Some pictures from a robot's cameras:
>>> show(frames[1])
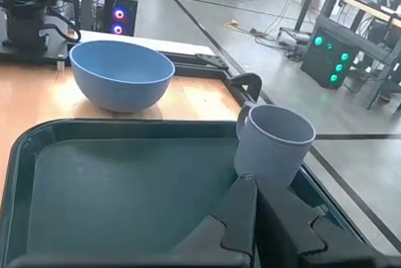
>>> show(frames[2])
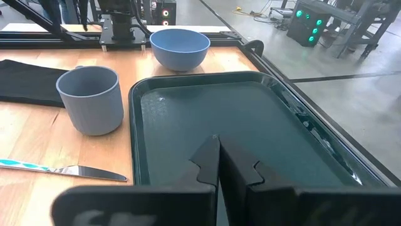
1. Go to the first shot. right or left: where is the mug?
right
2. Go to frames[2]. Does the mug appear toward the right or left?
left
